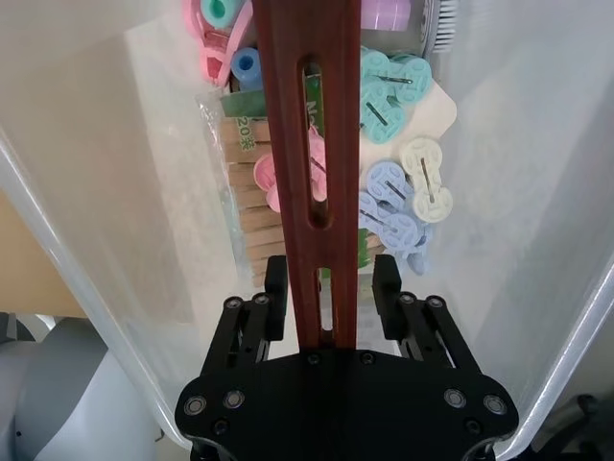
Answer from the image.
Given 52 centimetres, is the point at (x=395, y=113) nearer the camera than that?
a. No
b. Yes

b

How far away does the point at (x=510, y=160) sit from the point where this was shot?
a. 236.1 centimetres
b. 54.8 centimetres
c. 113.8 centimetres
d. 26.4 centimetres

d

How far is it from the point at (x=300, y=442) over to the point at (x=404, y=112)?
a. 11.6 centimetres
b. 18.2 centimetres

b

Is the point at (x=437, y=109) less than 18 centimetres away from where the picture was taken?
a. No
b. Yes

a

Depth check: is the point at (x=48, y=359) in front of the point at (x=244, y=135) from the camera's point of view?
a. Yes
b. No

b

